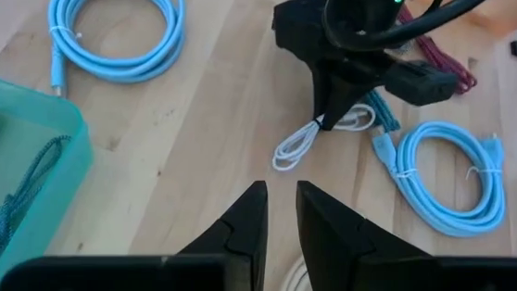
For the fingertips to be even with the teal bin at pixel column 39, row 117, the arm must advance 0.149 m.
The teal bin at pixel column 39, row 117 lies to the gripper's left.
